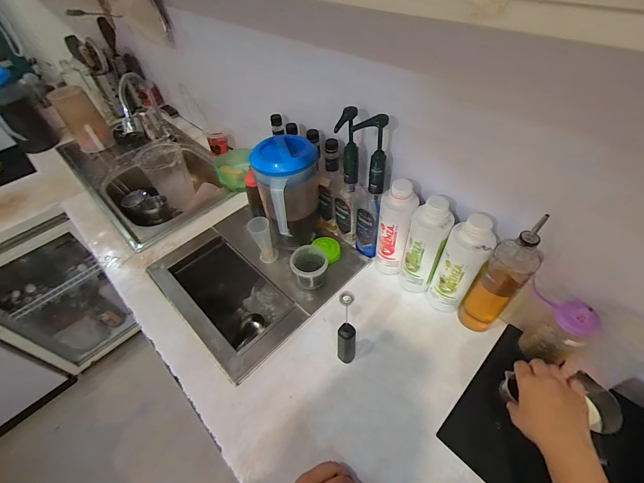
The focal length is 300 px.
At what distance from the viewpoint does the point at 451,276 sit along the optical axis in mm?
611

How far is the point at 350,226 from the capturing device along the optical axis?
0.799m

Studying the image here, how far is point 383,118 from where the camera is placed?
0.567m

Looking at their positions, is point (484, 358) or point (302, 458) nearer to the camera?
point (302, 458)

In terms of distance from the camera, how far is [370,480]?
1.685 ft

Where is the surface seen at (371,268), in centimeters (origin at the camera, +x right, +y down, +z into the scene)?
(13.0, 7.2, 79.4)

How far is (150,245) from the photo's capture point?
91.0 centimetres

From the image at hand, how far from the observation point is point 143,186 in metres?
1.231

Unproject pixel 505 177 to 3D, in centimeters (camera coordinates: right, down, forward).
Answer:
(33.6, -11.6, 55.2)

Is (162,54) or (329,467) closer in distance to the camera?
(329,467)

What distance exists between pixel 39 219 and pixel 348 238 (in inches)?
44.66

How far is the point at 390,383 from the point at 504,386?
201 mm

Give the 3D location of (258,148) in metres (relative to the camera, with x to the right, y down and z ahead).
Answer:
(-0.145, -0.212, 0.691)

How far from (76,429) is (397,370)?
1.676 metres

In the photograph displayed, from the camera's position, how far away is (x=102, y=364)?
161.1 cm

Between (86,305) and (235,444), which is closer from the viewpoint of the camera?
(235,444)

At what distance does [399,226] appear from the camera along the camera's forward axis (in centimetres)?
64.7

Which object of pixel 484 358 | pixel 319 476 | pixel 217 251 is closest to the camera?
pixel 319 476

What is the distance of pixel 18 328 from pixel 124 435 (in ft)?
2.232

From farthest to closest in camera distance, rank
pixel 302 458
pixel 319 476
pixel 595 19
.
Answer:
1. pixel 302 458
2. pixel 319 476
3. pixel 595 19

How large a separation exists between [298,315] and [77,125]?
1350 millimetres

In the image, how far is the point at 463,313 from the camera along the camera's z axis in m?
0.671

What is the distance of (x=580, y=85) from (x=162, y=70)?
1450mm
